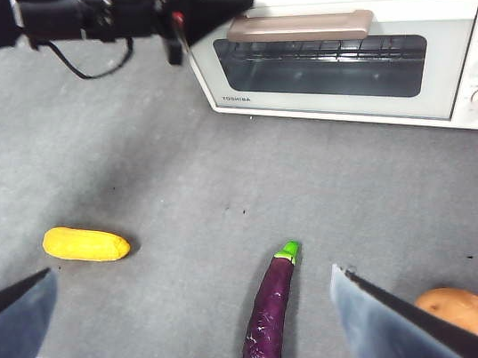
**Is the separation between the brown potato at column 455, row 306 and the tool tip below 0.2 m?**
No.

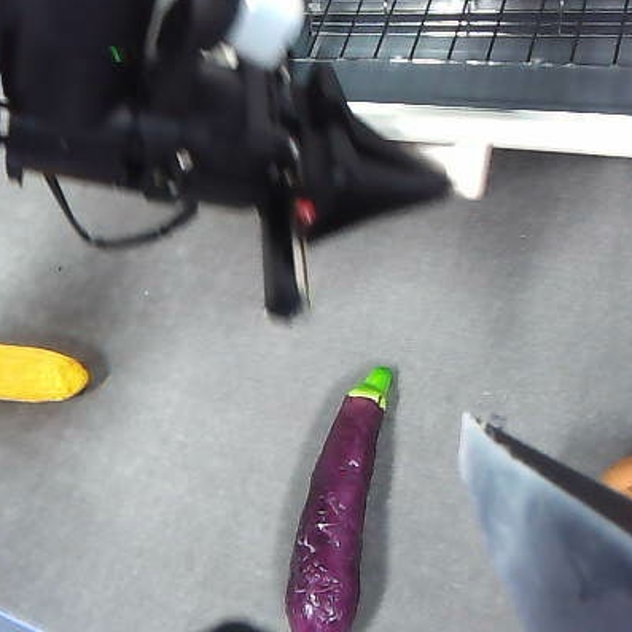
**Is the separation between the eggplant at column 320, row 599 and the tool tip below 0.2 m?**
No.

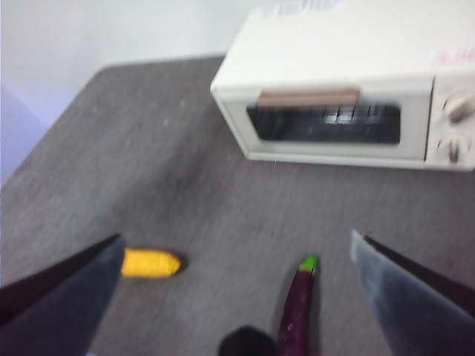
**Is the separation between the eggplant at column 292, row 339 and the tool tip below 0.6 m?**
Yes.

